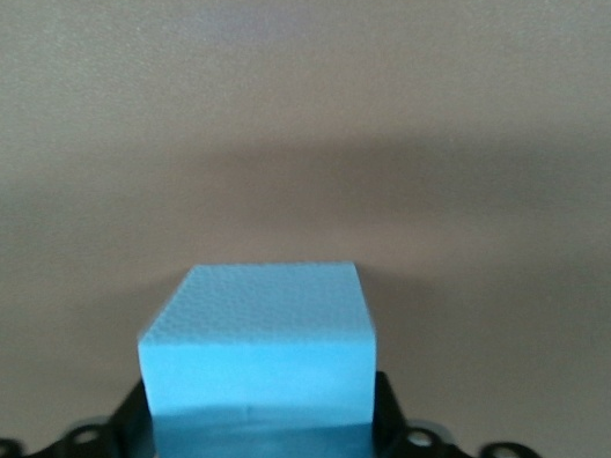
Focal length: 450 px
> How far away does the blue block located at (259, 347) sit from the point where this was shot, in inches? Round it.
5 in
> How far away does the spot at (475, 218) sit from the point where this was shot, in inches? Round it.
6 in
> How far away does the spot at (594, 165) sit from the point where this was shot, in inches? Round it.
6 in
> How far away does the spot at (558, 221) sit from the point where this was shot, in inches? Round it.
6 in
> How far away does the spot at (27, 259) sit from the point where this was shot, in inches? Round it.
6 in
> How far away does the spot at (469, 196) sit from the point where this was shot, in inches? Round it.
6 in
